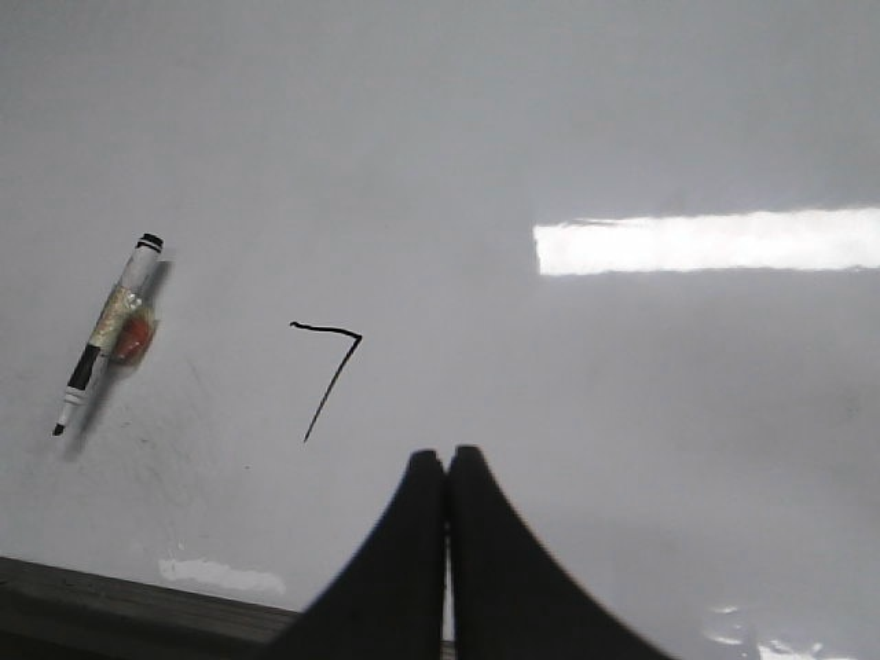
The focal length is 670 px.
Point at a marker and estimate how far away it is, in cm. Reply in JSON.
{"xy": [124, 299], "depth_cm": 43.5}
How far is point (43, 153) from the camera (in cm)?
56.3
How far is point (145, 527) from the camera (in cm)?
39.5
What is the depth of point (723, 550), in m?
0.30
